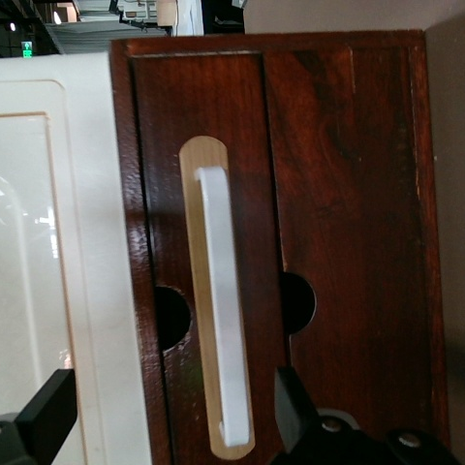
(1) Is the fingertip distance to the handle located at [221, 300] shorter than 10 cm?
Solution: yes
